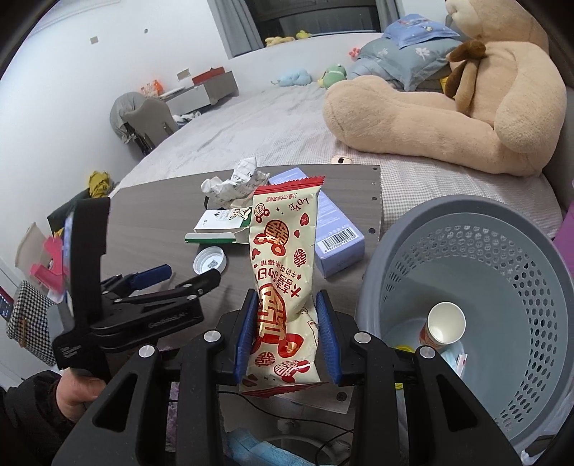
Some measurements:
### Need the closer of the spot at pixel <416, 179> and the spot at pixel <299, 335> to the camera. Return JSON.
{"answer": "spot at pixel <299, 335>"}

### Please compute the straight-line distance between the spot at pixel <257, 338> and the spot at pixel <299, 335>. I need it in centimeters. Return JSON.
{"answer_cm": 2.1}

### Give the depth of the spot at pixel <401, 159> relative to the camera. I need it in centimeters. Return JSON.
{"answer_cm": 47.2}

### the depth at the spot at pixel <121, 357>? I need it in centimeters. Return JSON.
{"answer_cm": 10.1}

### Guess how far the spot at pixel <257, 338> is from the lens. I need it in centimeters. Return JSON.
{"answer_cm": 9.7}

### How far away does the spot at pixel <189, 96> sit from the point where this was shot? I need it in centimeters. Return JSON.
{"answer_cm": 132.4}

